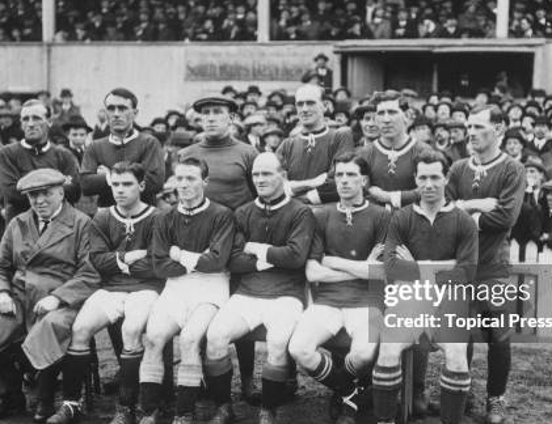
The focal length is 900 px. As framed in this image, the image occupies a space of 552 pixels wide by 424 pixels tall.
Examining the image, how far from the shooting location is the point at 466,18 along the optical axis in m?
16.9

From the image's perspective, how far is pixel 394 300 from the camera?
559 cm

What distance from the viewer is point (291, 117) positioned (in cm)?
1191

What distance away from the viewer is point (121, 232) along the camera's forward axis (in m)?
6.16

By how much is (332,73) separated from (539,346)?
33.1 ft

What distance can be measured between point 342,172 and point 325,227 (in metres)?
0.41

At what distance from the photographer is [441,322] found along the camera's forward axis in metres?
5.54

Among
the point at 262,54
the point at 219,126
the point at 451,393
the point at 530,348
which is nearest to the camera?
the point at 451,393

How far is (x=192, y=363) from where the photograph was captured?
5654 millimetres

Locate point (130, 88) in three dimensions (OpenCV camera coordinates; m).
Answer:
(-3.03, -2.58, 18.78)

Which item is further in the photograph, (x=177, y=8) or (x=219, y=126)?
(x=177, y=8)

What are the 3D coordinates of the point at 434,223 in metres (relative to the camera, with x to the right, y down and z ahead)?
(0.98, 0.07, 5.54)

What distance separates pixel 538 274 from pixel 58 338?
13.8 ft

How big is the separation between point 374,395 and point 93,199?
4428 millimetres

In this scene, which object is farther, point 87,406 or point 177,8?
point 177,8

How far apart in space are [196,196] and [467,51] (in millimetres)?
11513

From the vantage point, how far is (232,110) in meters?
6.88

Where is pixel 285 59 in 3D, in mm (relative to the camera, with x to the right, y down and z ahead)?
(180, -2994, 17574)

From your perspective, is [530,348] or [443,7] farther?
[443,7]

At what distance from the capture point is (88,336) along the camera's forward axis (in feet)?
19.4

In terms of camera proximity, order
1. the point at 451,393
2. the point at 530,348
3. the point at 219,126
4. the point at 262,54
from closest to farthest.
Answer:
the point at 451,393, the point at 219,126, the point at 530,348, the point at 262,54

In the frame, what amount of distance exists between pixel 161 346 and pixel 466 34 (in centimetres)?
1252

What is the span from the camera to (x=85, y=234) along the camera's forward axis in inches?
246
